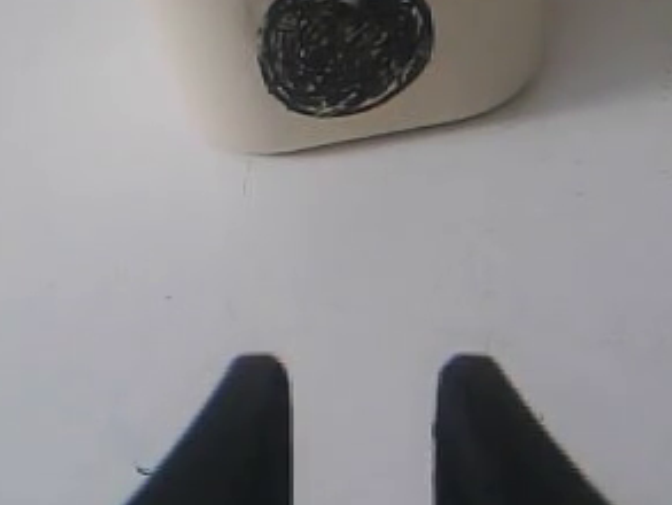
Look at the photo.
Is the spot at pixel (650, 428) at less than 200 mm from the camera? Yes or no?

No.

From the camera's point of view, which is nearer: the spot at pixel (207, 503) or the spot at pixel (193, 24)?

The spot at pixel (207, 503).

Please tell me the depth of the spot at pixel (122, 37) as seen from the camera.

580 mm.

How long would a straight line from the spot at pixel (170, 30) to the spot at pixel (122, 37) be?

158 mm.

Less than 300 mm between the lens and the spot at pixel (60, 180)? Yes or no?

No.

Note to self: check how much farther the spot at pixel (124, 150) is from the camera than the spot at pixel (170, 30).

67 mm.

